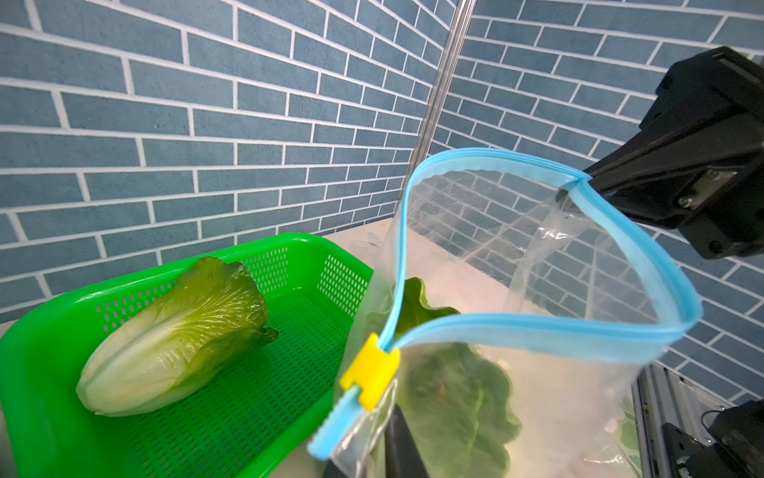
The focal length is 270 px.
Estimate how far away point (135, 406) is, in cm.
25.4
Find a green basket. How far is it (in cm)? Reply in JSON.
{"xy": [229, 432], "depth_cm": 29.1}
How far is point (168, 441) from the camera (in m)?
0.27
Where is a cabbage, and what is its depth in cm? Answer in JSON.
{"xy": [160, 357], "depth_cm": 25.8}
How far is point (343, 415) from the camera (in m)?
0.07
